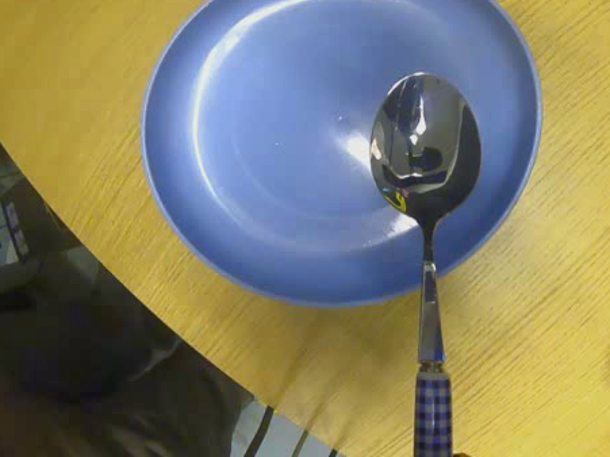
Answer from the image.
Q1. Which is closer: the spoon at x=426, y=180, the spot at x=246, y=54?
A1. spoon at x=426, y=180

Q2. Which of the spot at x=574, y=84 and the spot at x=123, y=379 is the camera farther from?
A2. spot at x=123, y=379

Q3. i need the depth for the blue plate at x=264, y=126
Answer in centimetres.
A3. 23.7

Q4. What's the distance to the spot at x=319, y=260 from the camera position (centimetres)?
A4. 23.6

Q5. What's the z-distance of the spot at x=172, y=222 from the camera (centimetres)?
A5. 22.0

Q6. If I'm looking through this camera, how far away is the spot at x=176, y=222 (centimetres)?
A6. 22.2

